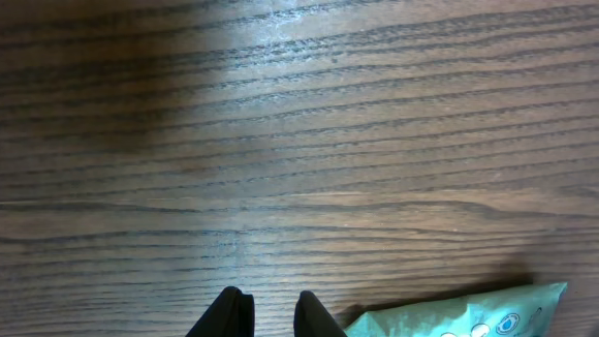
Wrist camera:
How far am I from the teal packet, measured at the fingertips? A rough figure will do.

0.14 meters

